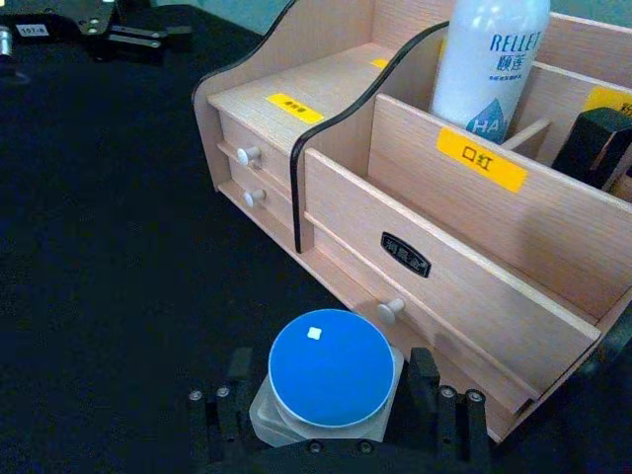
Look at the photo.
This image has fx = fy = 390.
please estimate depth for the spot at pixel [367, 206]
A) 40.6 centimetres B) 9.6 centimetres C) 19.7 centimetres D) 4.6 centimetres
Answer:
C
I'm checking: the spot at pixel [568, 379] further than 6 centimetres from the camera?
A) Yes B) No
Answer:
A
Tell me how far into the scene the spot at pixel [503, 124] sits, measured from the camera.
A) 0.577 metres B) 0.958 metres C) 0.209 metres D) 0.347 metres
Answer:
C
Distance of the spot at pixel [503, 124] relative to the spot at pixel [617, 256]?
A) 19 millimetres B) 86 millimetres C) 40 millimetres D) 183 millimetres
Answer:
B
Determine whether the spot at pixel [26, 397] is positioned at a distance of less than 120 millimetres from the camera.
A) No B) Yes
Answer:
A
